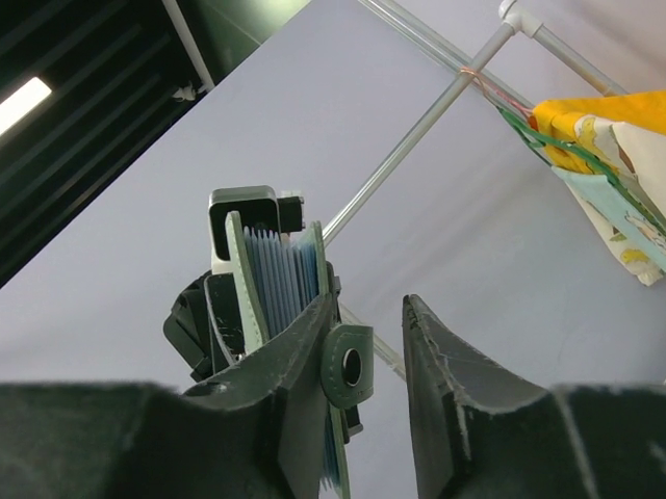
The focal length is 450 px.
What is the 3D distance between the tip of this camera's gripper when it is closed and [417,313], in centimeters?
3.2

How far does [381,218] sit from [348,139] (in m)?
0.164

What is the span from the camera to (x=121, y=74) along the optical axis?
7.852ft

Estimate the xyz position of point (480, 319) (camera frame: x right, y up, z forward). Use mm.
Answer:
(249, -119, 740)

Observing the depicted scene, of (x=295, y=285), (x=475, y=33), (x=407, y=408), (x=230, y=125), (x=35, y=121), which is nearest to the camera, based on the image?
(x=295, y=285)

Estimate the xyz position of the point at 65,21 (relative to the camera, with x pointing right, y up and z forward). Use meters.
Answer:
(-1.219, 1.045, 2.157)

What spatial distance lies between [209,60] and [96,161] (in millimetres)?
802

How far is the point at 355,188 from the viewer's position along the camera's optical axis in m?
0.805

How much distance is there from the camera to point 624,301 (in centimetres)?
73.6

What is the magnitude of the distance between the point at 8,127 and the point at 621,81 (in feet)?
7.983

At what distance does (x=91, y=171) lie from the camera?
242.2cm

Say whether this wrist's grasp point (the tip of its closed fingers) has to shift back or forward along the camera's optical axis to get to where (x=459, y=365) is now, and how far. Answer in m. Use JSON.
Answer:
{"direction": "back", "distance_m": 0.064}

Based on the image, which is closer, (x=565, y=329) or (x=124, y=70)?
(x=565, y=329)

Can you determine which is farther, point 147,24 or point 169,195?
point 147,24

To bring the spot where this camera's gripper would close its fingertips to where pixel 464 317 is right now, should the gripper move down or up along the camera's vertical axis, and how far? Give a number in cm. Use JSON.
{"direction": "down", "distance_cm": 9.8}

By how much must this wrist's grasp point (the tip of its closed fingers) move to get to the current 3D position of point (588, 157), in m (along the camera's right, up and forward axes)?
(0.236, 0.107, 0.265)

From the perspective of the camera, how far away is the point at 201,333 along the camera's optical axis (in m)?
0.349

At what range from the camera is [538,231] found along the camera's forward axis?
769 mm

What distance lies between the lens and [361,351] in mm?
129

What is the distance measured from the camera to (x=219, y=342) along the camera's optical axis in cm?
24.0

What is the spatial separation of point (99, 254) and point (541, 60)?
0.798 metres

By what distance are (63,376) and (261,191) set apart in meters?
0.641

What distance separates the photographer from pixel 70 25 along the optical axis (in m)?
2.185

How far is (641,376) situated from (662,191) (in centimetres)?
47.7

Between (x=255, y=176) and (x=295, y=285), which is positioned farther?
(x=255, y=176)

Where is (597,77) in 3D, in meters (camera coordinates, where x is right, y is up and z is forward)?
(0.368, 0.240, 0.593)

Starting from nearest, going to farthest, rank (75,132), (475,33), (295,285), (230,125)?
(295,285), (475,33), (230,125), (75,132)
